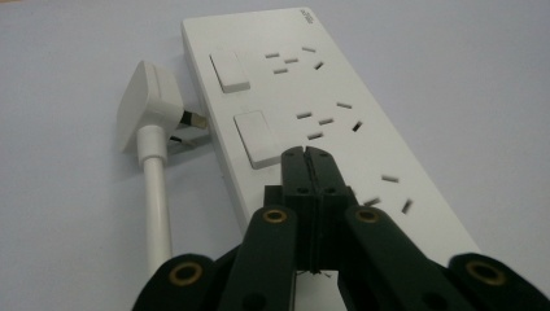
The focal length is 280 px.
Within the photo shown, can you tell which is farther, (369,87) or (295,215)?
(369,87)

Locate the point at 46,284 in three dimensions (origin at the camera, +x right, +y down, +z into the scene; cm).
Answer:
(-8.9, 5.0, 10.9)

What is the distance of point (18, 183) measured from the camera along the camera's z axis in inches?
5.01

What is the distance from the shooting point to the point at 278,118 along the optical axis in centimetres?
13.4

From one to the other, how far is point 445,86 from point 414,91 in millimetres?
28

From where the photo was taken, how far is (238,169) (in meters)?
0.118

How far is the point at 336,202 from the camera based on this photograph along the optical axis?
0.251ft

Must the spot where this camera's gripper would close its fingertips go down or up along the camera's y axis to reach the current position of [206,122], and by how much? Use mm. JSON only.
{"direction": "up", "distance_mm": 24}

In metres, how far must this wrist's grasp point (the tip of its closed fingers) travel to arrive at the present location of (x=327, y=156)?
0.021

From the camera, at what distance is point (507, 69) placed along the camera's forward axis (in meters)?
0.224

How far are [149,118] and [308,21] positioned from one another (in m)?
0.119

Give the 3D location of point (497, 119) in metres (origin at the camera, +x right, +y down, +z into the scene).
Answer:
(0.152, -0.025, 0.191)

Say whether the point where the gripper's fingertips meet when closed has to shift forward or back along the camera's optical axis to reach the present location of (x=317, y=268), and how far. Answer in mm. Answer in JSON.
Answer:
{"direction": "back", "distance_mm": 34}

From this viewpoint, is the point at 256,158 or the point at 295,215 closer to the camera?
the point at 295,215

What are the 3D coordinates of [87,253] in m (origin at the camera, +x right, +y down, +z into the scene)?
(-0.078, 0.041, 0.116)

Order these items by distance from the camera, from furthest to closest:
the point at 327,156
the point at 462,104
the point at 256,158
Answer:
the point at 462,104 → the point at 256,158 → the point at 327,156

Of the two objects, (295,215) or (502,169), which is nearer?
(295,215)

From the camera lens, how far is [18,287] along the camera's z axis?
0.108 metres

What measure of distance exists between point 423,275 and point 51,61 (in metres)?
0.212

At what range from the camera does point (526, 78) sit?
8.70 inches

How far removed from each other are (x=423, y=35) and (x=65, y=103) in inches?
10.25

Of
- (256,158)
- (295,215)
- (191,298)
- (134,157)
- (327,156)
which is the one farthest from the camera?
(134,157)

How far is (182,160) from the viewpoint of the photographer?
144 millimetres

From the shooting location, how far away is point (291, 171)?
87 mm

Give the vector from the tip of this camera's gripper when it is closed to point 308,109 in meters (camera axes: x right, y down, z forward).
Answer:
(0.007, -0.030, 0.026)

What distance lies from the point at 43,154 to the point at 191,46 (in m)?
0.091

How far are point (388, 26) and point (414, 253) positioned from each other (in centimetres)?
22.5
